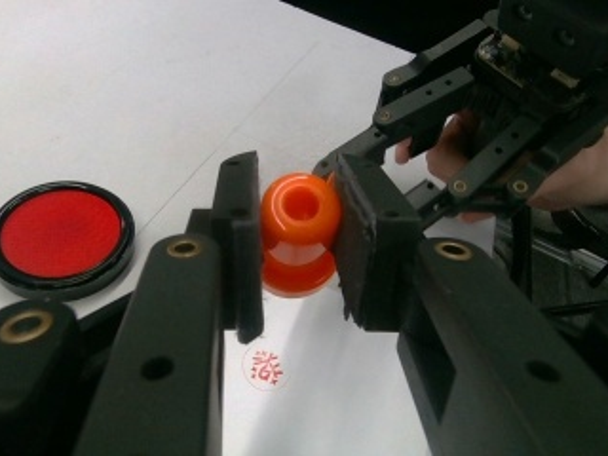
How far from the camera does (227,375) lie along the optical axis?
0.614 feet

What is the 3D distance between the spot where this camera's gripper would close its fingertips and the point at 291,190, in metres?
0.006

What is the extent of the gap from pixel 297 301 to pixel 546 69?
154 mm

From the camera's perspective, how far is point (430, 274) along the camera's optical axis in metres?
0.08

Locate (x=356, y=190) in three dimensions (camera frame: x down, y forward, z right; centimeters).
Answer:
(-0.9, 9.8, 1.2)

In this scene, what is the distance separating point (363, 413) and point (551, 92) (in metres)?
0.16

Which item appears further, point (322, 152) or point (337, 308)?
point (322, 152)

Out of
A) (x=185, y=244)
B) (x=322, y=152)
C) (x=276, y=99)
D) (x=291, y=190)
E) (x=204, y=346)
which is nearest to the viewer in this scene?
(x=204, y=346)

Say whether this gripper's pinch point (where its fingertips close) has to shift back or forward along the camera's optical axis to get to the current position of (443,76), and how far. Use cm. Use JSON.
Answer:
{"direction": "forward", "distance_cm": 8.4}

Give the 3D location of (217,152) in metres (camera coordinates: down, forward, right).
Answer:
(-0.052, 0.280, -0.060)

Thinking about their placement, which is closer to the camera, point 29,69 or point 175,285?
point 175,285

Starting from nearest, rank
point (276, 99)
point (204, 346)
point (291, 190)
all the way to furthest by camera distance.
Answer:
point (204, 346) → point (291, 190) → point (276, 99)

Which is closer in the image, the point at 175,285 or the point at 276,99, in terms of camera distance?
the point at 175,285

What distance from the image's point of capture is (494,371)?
0.06m

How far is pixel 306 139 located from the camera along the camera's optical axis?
317 mm

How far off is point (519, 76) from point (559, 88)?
1.5 centimetres

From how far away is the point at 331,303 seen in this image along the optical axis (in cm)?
22.9

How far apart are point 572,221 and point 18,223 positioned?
855 millimetres

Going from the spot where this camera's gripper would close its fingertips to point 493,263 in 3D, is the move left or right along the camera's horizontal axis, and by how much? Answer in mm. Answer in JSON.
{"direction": "right", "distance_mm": 39}

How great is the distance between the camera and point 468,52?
20.0 cm

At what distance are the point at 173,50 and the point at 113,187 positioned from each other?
0.17 meters

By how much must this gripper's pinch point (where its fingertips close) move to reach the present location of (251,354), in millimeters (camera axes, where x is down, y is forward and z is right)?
(65, 89, -21)

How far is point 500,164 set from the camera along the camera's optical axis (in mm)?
171

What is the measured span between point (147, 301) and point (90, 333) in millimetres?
16

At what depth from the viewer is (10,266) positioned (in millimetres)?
176

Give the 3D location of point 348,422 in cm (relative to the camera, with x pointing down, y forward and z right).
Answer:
(8.9, 19.0, 2.0)

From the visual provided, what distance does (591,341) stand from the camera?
68 millimetres
